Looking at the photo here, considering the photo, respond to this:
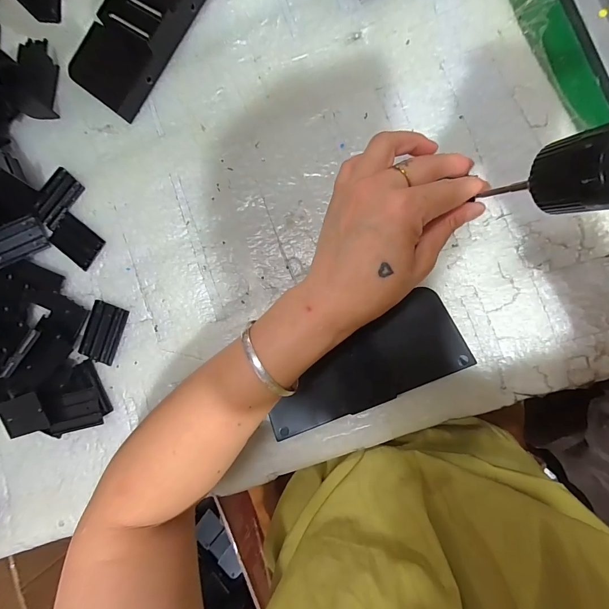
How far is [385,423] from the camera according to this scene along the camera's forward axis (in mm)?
279

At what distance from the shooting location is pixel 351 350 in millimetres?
256

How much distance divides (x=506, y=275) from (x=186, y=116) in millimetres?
321

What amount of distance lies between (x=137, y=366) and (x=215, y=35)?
0.324 m

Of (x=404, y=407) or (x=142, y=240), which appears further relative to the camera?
(x=142, y=240)

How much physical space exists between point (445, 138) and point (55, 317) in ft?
1.283

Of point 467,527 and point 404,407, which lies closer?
point 467,527

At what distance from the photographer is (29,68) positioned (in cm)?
32.7

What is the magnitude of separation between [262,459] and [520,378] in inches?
8.83

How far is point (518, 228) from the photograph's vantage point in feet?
0.891

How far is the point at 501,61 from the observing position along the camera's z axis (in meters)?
0.280

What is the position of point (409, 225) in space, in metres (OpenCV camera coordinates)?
(0.055, -0.042, 0.175)

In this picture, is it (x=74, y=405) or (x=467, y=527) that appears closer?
(x=467, y=527)

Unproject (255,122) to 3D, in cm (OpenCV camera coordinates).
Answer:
(-4.5, -16.8, 30.9)

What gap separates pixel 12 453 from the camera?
0.320 meters

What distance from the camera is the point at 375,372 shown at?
256 millimetres

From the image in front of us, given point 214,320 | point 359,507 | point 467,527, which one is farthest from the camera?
point 214,320

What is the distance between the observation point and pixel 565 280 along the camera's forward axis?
26.6 cm

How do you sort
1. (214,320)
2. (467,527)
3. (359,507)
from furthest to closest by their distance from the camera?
(214,320) → (359,507) → (467,527)

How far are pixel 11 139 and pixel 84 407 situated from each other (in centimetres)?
28.8

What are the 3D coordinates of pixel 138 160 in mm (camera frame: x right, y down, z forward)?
(-161, -140, 323)

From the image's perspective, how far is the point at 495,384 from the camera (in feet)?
0.883

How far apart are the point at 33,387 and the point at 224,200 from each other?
244mm
